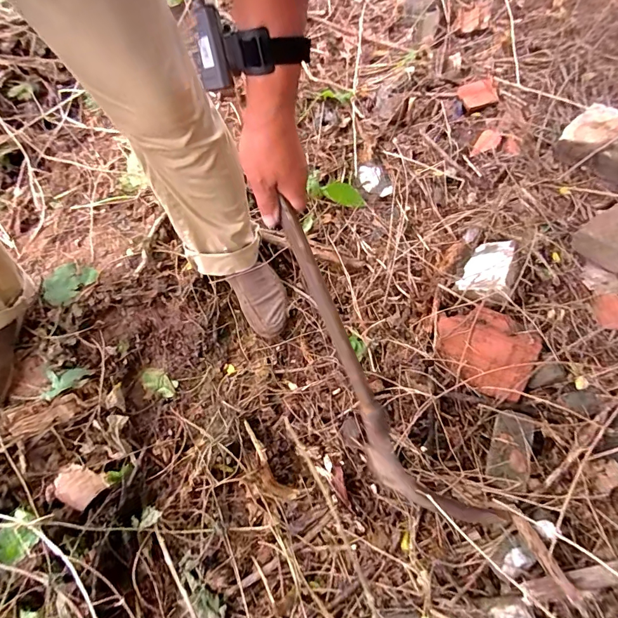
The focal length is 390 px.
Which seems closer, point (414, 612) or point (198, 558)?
point (414, 612)

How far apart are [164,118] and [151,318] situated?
439 mm

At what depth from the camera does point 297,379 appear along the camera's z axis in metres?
0.785

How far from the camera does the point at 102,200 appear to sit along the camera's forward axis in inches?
35.02

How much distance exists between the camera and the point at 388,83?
1060 mm

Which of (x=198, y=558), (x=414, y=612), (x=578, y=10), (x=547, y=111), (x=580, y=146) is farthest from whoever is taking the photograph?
(x=578, y=10)

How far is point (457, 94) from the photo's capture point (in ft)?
3.250

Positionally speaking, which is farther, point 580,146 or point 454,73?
point 454,73

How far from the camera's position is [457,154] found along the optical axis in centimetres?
93.6

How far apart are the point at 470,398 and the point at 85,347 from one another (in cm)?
69.8

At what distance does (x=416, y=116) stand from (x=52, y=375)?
39.22 inches

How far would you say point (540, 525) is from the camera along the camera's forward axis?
538 mm

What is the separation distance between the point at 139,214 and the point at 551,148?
2.961 feet

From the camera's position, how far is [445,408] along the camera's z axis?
2.280 ft

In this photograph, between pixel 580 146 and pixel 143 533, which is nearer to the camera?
pixel 143 533

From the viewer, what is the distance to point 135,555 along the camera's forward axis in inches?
24.55

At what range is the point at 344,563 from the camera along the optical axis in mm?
629

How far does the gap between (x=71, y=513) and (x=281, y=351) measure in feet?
1.440

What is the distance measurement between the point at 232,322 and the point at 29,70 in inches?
34.58

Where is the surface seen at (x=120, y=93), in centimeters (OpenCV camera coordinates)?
(-20.6, -23.6, 43.1)

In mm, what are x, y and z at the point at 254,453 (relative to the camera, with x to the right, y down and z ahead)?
(-97, 257, 699)

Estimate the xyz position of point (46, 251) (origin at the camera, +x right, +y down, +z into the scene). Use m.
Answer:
(-0.560, -0.123, 0.841)

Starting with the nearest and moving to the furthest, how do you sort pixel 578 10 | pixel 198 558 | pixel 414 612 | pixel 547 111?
pixel 414 612, pixel 198 558, pixel 547 111, pixel 578 10
